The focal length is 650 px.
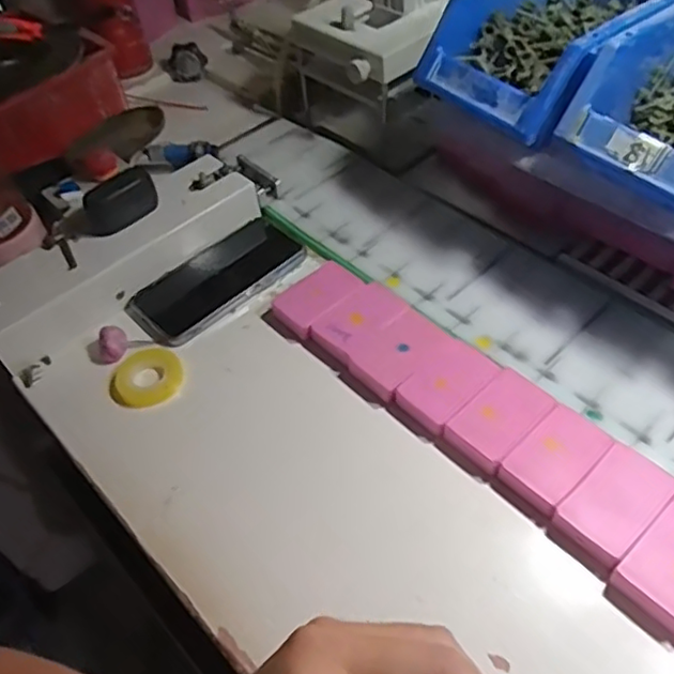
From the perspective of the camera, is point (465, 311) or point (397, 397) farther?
point (465, 311)

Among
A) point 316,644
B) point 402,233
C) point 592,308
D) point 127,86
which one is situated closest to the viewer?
point 316,644

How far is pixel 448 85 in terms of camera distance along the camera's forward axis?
487 millimetres

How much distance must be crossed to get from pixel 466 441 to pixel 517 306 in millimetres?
132

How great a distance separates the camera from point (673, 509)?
1.251 ft

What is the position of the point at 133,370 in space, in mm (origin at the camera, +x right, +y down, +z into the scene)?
(-156, 26, 503)

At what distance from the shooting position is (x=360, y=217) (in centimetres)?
59.5

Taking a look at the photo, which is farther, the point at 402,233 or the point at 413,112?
the point at 413,112

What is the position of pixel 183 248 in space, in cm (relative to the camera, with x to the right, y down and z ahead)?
(-13.0, -7.5, 55.9)

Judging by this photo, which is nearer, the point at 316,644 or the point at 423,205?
the point at 316,644

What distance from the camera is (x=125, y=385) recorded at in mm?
499

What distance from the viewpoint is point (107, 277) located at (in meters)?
0.524

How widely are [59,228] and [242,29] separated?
412 millimetres

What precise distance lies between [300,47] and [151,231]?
0.270 meters

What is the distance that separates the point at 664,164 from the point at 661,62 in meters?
0.101

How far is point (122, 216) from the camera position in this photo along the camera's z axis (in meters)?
0.566

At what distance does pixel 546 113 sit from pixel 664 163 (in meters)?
0.083

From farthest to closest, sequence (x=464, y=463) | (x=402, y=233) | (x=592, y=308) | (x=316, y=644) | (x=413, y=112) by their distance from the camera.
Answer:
(x=413, y=112)
(x=402, y=233)
(x=592, y=308)
(x=464, y=463)
(x=316, y=644)

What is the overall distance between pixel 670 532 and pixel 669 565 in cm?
2.0

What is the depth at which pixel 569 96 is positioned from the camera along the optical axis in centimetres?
42.6

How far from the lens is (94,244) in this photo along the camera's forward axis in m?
0.547

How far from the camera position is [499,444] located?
42.5 cm

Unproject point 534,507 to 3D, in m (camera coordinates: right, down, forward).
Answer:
(0.124, 0.107, 0.403)
